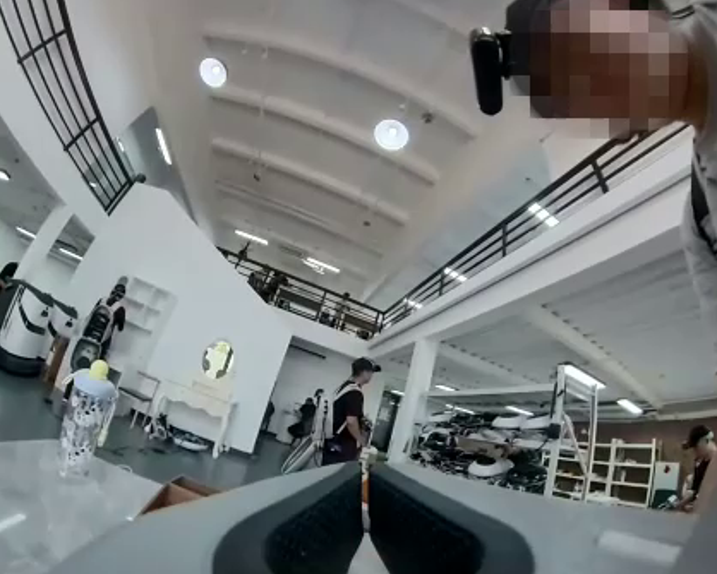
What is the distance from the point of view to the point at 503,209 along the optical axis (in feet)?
12.422

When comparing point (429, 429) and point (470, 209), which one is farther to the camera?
point (470, 209)

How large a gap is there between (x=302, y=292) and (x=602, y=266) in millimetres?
5384

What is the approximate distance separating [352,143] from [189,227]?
3298mm

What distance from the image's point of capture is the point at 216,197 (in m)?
6.770

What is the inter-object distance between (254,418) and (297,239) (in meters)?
5.231

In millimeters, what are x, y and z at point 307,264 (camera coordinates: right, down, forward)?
(-1408, -641, 7272)

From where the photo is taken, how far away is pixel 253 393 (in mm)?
3333

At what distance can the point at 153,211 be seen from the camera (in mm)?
3767

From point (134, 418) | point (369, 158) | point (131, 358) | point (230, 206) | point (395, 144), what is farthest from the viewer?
point (230, 206)

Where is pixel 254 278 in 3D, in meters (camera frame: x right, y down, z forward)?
(-2.330, -0.239, 5.697)

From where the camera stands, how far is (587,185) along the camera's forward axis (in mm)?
2026

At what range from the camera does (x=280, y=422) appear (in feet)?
15.663

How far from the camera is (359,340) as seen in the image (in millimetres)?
5641

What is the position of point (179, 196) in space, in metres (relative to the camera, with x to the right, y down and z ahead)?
(-4.121, -2.258, 5.407)

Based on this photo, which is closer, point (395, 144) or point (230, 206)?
point (395, 144)

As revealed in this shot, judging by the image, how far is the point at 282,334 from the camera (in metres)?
3.824

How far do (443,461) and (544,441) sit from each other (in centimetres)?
127.9

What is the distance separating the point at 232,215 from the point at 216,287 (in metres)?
4.240

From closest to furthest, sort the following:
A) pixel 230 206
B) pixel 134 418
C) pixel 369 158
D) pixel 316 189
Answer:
pixel 134 418 < pixel 369 158 < pixel 316 189 < pixel 230 206

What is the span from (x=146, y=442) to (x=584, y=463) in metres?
4.220

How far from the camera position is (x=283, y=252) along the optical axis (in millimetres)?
7219

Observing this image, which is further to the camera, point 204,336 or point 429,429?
point 204,336
